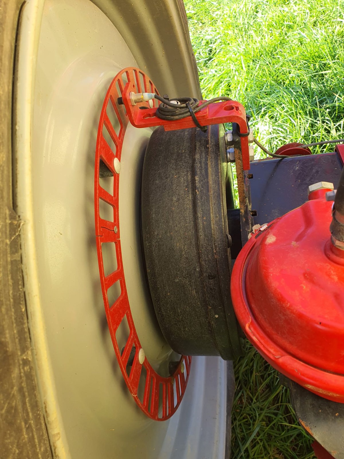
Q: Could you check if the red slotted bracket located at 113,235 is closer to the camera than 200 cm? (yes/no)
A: yes
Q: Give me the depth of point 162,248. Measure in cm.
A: The depth is 77.1 cm.
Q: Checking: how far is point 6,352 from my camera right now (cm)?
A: 48.1 cm from the camera.
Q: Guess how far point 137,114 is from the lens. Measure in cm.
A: About 75.8 cm.
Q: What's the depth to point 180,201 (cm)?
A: Approximately 77.2 cm.
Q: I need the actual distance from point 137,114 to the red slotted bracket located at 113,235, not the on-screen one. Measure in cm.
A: Around 20.2 cm, point to point.
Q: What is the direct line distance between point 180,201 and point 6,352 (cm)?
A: Around 37.2 cm, point to point.
